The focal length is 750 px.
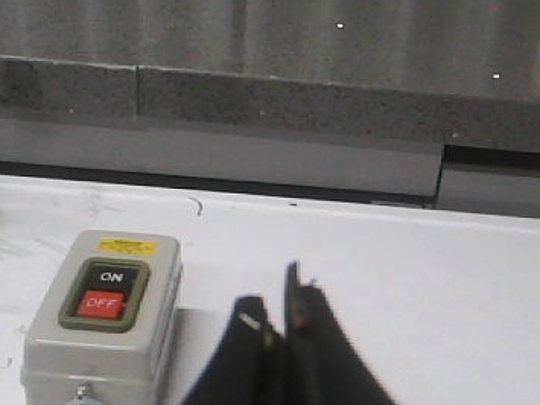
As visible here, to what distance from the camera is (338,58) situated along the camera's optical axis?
566 millimetres

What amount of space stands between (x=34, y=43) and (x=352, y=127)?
0.24m

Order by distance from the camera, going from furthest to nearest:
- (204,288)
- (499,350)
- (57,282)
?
(204,288)
(499,350)
(57,282)

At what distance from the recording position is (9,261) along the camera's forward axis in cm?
46.3

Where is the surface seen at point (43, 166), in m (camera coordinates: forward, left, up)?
(0.570, 0.172, 0.027)

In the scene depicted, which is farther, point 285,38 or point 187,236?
point 285,38

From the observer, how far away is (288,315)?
103 millimetres

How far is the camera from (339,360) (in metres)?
0.09

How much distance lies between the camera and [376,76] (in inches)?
21.04

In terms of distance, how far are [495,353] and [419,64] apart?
0.789 ft

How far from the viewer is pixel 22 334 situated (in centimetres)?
40.4

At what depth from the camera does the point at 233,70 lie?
52.0 cm

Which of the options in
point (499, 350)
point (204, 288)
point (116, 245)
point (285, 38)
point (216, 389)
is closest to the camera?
point (216, 389)

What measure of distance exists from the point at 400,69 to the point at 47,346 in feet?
1.11

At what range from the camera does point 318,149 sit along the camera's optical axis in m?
0.55

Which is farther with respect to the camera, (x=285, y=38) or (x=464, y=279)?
(x=285, y=38)

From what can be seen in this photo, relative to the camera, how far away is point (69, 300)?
34.4 cm

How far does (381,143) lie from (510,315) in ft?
0.52

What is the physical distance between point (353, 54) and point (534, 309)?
0.24 meters

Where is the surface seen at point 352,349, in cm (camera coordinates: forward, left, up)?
(9.4, -1.0, -1.8)

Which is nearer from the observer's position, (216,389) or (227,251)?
(216,389)

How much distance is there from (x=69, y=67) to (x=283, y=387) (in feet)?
1.50

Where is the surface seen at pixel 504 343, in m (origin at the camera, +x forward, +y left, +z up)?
(0.428, -0.131, -0.078)
